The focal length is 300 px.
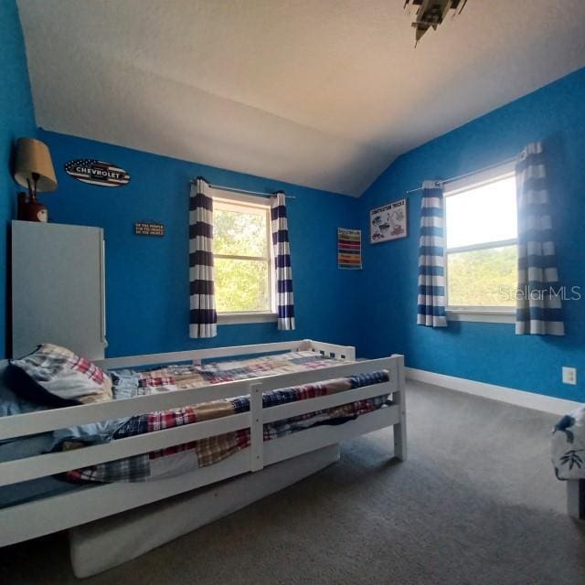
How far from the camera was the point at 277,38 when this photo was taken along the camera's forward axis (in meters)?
1.93

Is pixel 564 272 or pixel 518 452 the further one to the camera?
pixel 564 272

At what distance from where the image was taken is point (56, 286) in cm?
181

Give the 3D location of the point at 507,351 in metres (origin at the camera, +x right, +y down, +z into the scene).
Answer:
(1.86, 0.51, 2.63)

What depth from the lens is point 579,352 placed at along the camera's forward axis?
2244mm

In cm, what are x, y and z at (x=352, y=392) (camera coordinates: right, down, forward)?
(31, 52, 156)

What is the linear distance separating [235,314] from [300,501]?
202cm

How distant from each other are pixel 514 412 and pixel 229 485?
7.53ft

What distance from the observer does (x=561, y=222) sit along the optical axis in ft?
7.61

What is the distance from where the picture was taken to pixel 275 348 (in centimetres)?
243

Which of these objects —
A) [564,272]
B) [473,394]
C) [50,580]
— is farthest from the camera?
[473,394]

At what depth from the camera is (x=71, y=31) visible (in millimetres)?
1839

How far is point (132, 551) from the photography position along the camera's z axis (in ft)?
3.59

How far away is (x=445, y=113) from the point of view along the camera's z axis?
8.96 ft

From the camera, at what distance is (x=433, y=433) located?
82.0 inches

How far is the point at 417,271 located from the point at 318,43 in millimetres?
2309

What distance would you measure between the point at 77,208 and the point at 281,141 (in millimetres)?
1909

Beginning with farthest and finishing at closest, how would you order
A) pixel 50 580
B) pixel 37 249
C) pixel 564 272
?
1. pixel 564 272
2. pixel 37 249
3. pixel 50 580

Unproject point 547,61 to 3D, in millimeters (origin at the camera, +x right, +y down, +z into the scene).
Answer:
(1808, -1639, 2156)

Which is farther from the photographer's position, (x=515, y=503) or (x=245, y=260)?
(x=245, y=260)

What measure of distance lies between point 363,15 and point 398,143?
5.33ft

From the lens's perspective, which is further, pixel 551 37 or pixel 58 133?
pixel 58 133

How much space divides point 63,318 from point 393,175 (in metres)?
3.51
